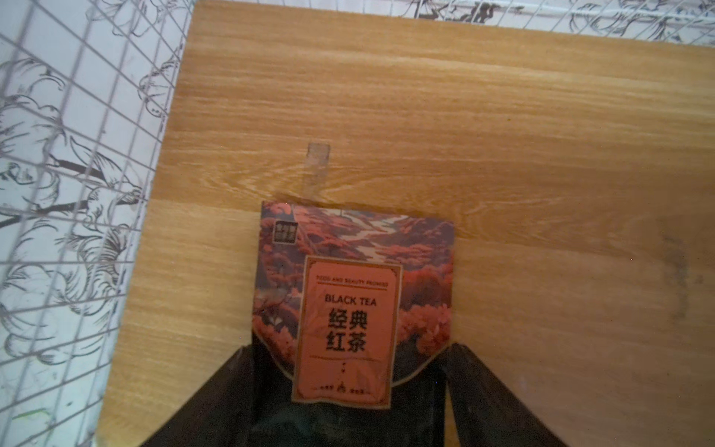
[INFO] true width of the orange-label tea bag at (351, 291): 3.7 centimeters
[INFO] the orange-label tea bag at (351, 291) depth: 9.8 centimeters
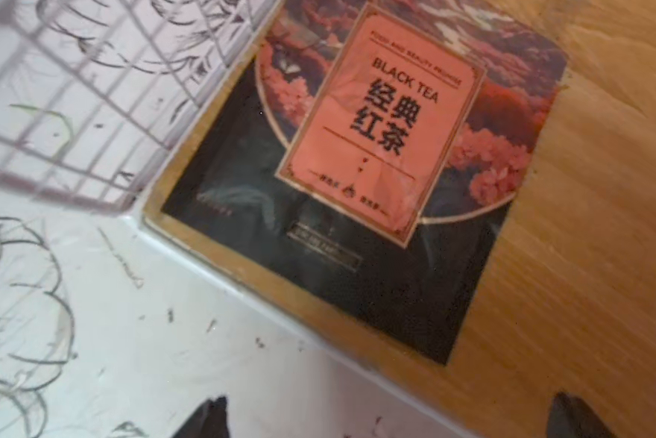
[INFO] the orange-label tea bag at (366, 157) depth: 13.0 centimeters
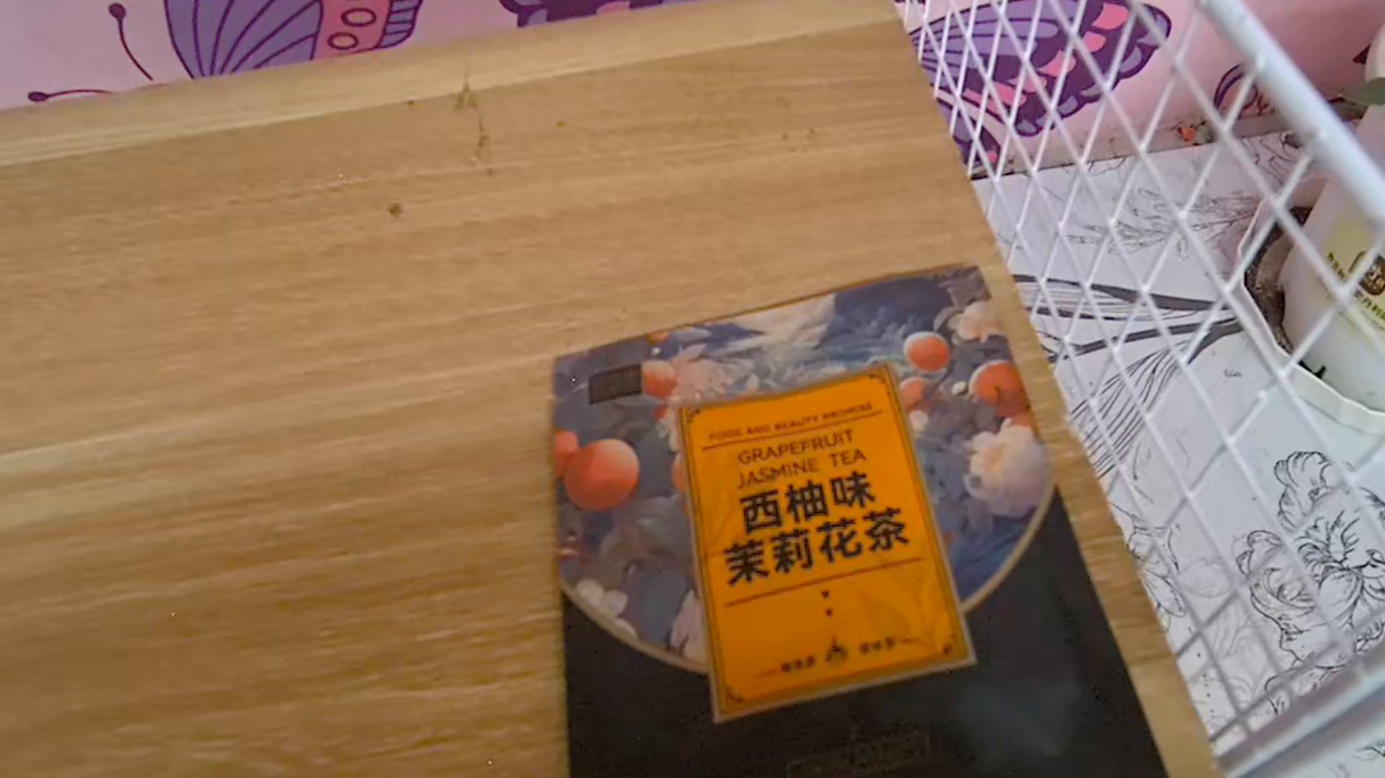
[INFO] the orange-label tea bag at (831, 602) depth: 13.5 centimeters
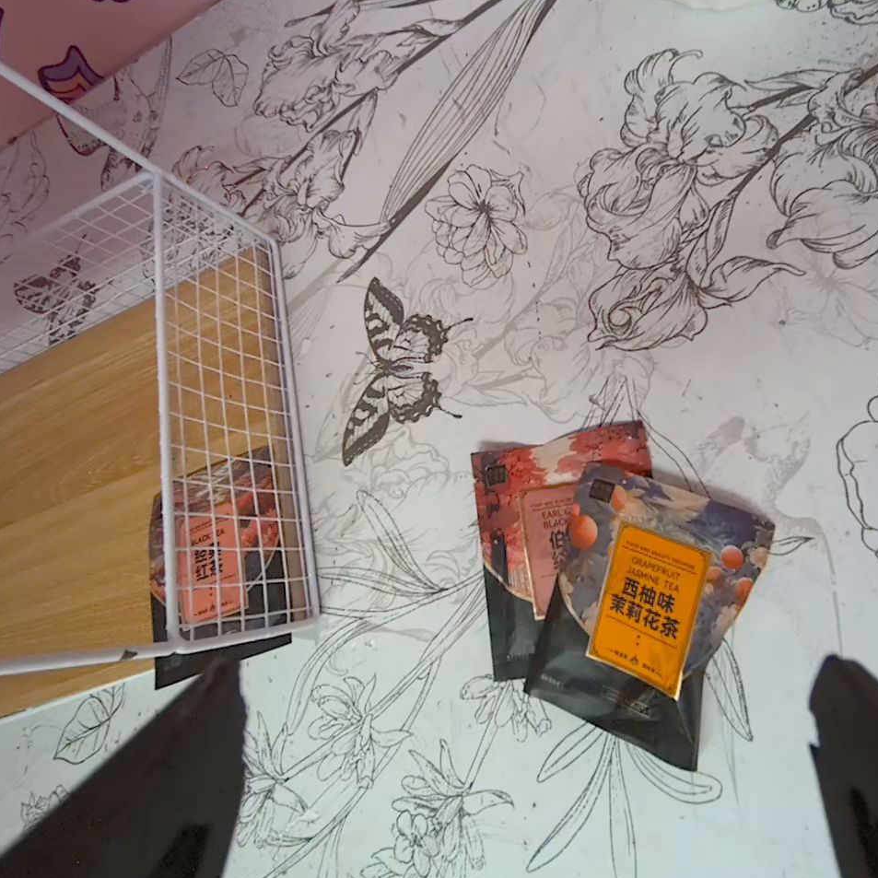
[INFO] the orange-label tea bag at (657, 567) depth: 24.4 centimeters
